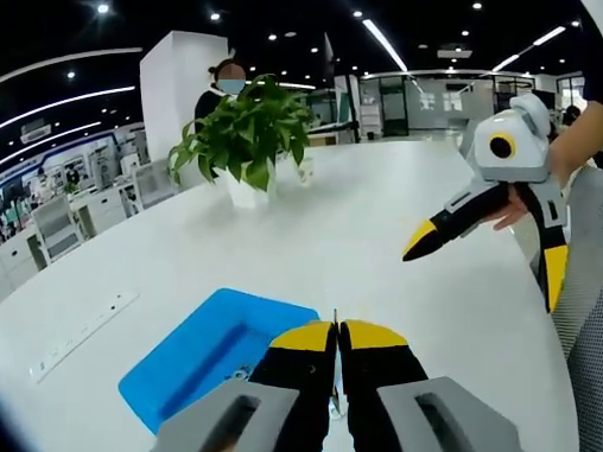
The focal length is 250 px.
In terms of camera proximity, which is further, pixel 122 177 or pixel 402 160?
pixel 122 177

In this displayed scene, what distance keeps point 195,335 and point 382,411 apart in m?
0.225

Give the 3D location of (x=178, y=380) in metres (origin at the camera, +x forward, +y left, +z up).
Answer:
(0.191, 0.126, -0.152)

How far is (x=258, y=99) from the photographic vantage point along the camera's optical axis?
0.578m

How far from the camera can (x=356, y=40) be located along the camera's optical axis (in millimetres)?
3801

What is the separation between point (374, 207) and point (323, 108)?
548.0cm

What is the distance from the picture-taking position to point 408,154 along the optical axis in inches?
41.64

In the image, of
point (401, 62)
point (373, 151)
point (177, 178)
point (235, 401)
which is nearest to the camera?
point (235, 401)

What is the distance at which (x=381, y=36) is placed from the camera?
349.8 cm

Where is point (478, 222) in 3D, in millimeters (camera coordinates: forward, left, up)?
(218, -187, 1)

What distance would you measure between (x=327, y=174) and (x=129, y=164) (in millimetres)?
3108

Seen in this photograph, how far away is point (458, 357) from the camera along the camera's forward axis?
173 millimetres

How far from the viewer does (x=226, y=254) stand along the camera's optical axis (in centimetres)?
45.2

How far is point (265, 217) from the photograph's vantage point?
0.594 m

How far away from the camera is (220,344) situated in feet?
0.799

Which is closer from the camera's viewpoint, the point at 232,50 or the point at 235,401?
the point at 235,401

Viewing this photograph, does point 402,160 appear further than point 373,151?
No

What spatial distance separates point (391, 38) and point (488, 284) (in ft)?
17.101

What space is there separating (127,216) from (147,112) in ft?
5.951

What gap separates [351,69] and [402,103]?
1469 millimetres

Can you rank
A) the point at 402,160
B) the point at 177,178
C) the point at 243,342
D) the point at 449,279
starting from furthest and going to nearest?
the point at 402,160
the point at 177,178
the point at 449,279
the point at 243,342

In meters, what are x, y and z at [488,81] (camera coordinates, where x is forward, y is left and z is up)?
(3.829, -4.184, 3.312)

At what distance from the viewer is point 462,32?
2.952 m
